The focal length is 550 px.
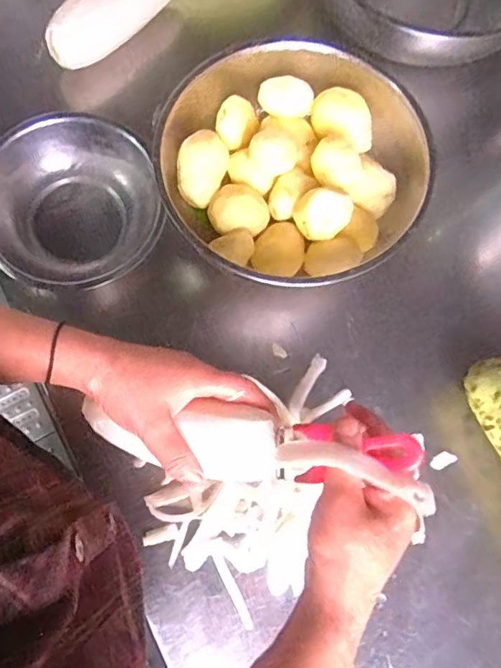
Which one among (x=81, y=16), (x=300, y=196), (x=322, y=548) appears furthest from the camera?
(x=81, y=16)

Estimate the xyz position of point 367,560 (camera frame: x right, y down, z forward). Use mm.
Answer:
(69, 136, 334)

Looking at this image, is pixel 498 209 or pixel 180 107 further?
pixel 498 209

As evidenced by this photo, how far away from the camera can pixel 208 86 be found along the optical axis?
0.55m

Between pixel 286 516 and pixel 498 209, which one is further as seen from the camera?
pixel 498 209

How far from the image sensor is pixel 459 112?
0.73m

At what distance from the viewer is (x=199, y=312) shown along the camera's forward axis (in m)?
0.61

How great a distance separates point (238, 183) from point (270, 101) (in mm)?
94

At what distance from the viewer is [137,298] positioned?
60.2 cm

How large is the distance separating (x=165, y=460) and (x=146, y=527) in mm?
154

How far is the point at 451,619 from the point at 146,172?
1.659ft

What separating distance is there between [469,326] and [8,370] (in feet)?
2.07

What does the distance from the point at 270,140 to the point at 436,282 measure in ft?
1.21

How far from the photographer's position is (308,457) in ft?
1.17

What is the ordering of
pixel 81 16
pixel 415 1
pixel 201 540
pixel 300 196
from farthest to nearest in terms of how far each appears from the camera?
pixel 415 1, pixel 81 16, pixel 300 196, pixel 201 540

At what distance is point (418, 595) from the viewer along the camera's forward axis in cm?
49.8

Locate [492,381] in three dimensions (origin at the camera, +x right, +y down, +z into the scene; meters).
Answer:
(0.208, 0.043, 0.511)

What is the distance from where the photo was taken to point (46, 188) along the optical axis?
567 millimetres

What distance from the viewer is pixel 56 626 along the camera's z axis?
0.23 meters

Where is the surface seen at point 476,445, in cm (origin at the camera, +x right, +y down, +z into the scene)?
(21.7, 11.0, 56.4)

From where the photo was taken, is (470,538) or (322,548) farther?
(470,538)

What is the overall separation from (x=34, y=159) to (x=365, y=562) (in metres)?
0.48

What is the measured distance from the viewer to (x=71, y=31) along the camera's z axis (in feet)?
1.96
